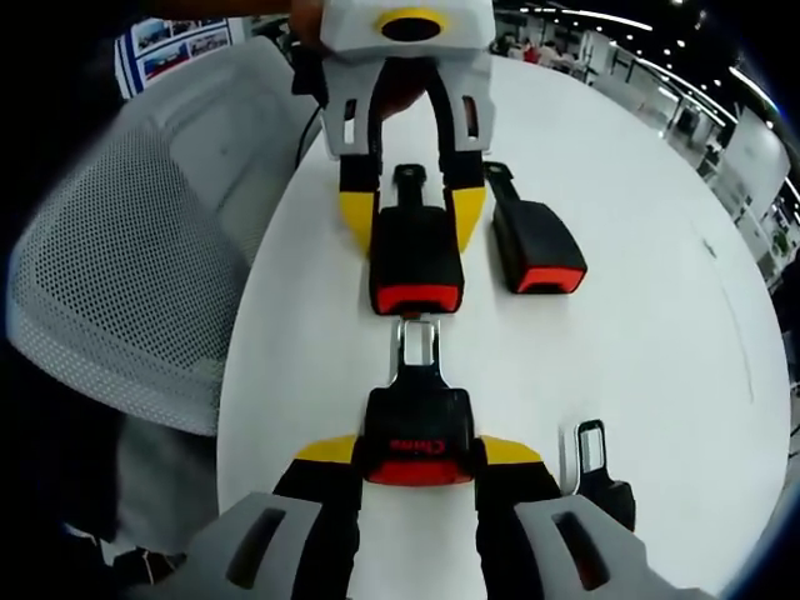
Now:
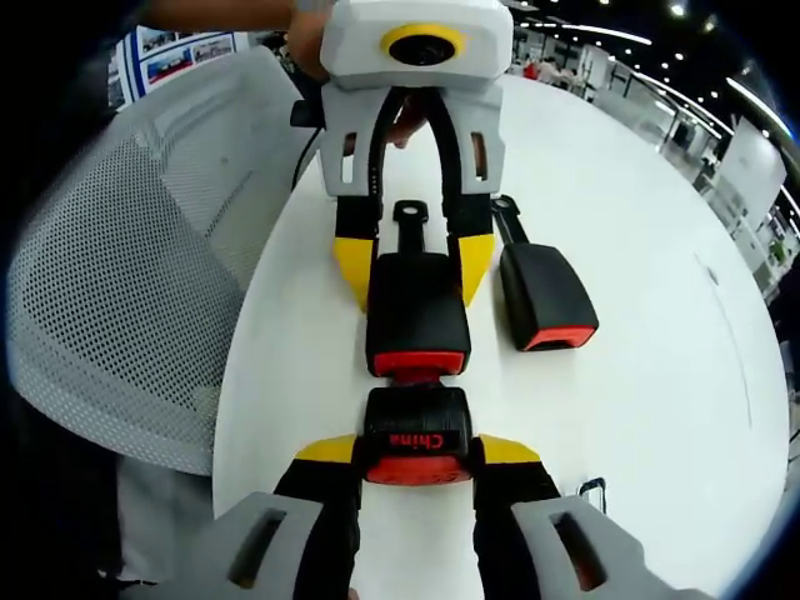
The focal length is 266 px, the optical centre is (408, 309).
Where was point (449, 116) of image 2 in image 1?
[442, 83]
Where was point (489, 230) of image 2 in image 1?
[481, 184]
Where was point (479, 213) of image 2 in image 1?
[471, 168]
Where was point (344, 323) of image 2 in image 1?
[349, 270]
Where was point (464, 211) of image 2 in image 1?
[458, 167]
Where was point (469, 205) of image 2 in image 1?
[462, 162]
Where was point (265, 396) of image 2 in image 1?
[273, 339]
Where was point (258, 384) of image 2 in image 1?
[266, 328]
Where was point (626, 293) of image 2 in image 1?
[619, 252]
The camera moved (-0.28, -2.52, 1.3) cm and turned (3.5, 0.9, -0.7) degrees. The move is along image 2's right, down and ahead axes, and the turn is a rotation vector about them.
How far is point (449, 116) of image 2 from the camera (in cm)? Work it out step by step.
Match in image 1: (442, 83)
Lens distortion: too large to triangulate
Depth ≈ 11.0 cm
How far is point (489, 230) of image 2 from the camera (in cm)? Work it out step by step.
Match in image 1: (481, 184)
Lens distortion: too large to triangulate
Depth ≈ 14.1 cm
